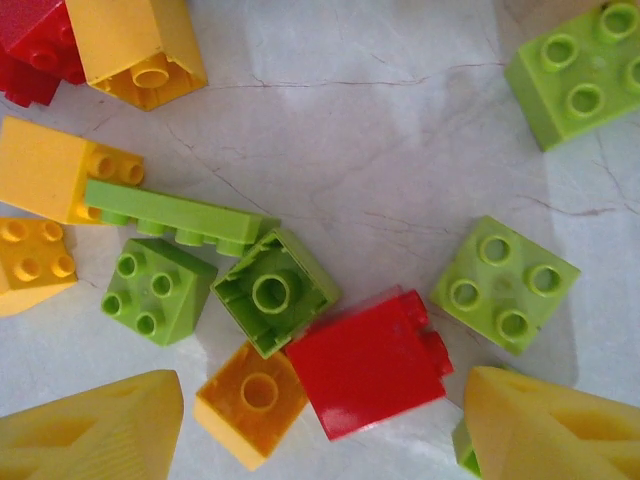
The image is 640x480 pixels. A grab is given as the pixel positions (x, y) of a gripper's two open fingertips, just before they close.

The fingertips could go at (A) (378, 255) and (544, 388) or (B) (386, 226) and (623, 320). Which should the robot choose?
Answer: B

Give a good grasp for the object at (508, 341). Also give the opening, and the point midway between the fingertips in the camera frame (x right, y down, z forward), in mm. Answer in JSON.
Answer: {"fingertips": [[424, 209], [566, 357]], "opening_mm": 66, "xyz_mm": [60, 13, 131]}

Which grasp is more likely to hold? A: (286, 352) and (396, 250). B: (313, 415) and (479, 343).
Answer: B

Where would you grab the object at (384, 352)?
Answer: [[323, 283], [450, 397]]

